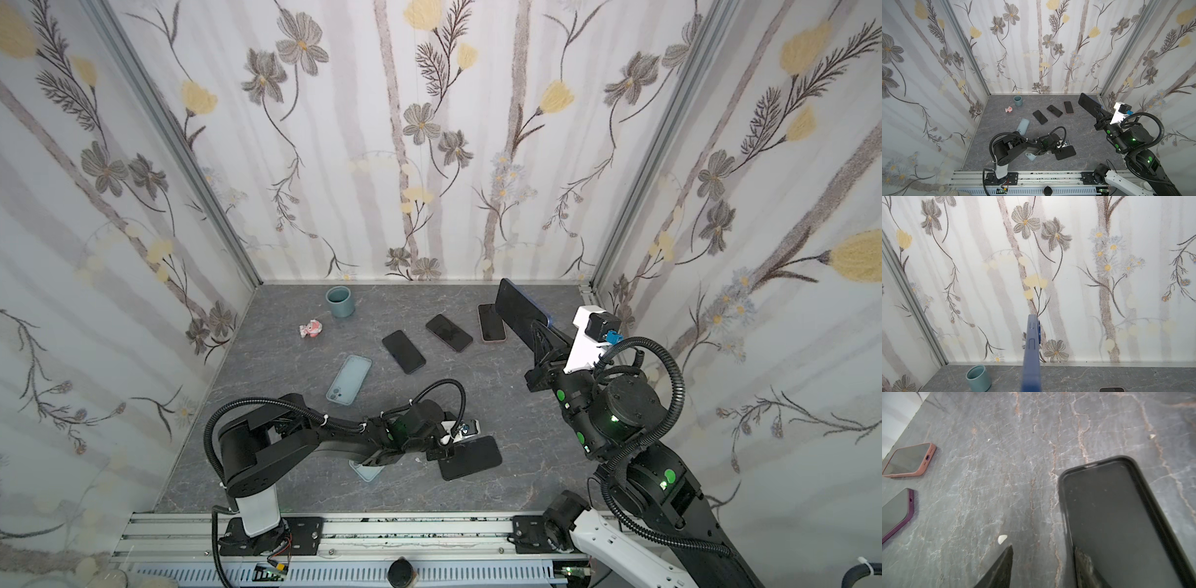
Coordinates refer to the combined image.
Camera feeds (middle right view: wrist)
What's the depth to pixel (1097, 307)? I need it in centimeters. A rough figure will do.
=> about 70 cm
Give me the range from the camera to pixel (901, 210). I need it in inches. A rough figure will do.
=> about 29 in
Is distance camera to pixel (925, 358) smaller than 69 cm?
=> no
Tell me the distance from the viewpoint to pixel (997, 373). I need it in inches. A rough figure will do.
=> about 32 in
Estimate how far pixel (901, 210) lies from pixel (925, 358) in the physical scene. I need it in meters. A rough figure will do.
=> about 0.61 m
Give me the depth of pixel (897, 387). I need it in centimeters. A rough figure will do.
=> about 80 cm
